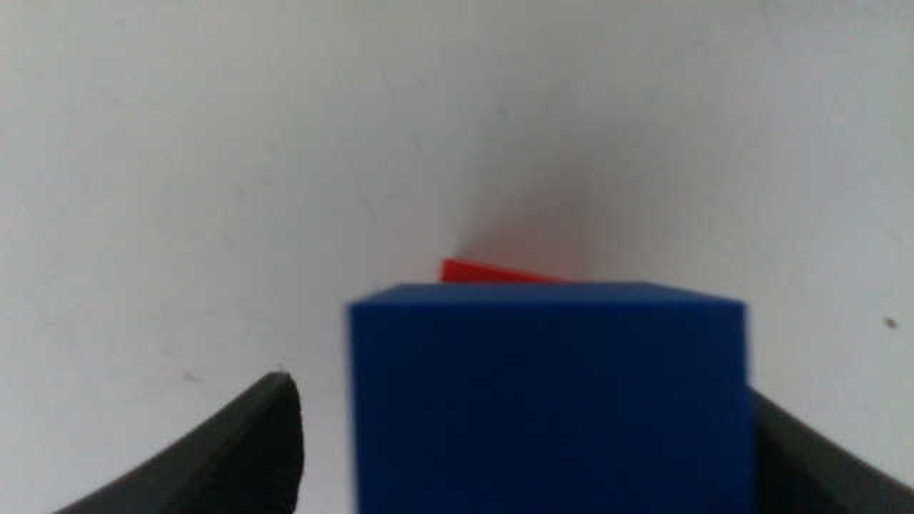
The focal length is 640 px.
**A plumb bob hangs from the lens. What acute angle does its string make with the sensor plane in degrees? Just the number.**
89

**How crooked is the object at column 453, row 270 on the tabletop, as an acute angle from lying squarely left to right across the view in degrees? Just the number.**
0

